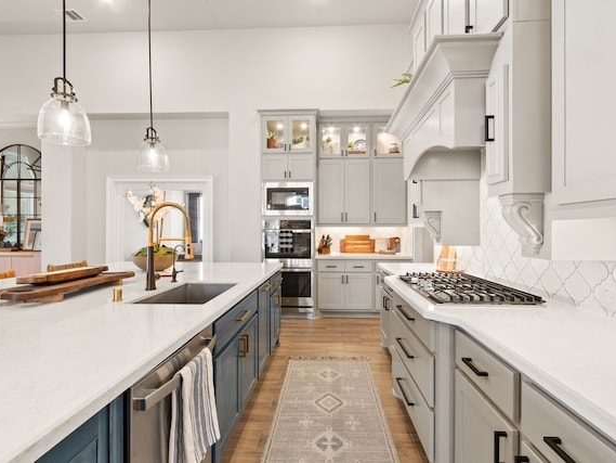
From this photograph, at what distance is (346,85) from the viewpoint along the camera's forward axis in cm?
505

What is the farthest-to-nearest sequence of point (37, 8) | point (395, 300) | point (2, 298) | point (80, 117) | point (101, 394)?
point (37, 8)
point (395, 300)
point (80, 117)
point (2, 298)
point (101, 394)

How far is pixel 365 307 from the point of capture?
5.00m

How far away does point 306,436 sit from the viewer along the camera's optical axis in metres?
2.20

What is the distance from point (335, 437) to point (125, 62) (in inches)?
213

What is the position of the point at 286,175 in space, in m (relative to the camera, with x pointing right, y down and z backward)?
(-0.29, -0.75, -5.00)

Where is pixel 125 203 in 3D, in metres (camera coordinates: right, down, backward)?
(-2.71, -0.42, -5.58)

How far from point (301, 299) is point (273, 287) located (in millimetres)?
1750

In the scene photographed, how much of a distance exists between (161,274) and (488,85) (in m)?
2.42

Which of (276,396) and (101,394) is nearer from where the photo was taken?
(101,394)

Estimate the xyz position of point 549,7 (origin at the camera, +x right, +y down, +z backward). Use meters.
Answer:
(1.01, -0.94, -1.54)

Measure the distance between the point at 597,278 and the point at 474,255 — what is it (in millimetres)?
1298

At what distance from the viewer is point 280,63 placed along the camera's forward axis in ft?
16.8

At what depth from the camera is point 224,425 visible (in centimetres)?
180

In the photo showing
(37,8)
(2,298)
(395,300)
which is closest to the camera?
(2,298)

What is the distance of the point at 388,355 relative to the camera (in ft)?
11.8

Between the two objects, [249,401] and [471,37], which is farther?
[249,401]

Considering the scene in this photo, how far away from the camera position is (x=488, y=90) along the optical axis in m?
1.80

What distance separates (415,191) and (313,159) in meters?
1.95

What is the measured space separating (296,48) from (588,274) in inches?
182

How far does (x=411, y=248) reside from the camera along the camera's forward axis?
4954 millimetres

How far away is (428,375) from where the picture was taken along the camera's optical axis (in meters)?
1.76

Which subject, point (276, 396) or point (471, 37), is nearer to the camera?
point (471, 37)
